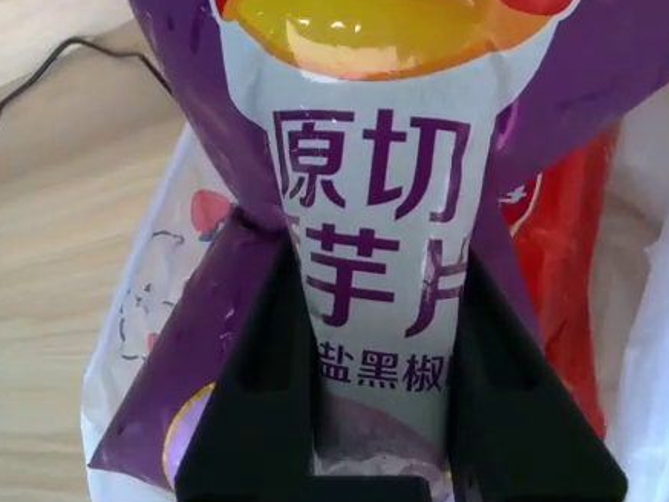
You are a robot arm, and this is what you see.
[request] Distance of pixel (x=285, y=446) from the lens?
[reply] 6.9 cm.
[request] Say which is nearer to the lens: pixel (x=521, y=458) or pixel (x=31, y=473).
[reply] Pixel (x=521, y=458).
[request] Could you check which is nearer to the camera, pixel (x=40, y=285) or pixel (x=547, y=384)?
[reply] Pixel (x=547, y=384).
